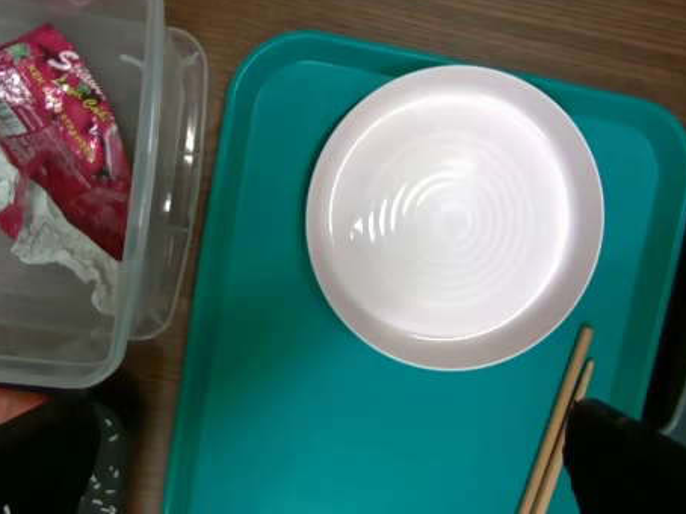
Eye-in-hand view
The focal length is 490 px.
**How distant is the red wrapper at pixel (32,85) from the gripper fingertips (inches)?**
10.6 inches

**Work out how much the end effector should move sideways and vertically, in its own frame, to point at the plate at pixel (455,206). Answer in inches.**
Right by 3.1 inches, then down by 1.8 inches

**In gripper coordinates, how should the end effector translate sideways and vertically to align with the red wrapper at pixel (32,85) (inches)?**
Left by 6.6 inches, then up by 1.3 inches

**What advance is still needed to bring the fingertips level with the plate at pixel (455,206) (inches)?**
8.8 inches

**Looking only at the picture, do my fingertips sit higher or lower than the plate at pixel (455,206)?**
Lower

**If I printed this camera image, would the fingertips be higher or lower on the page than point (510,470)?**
Higher

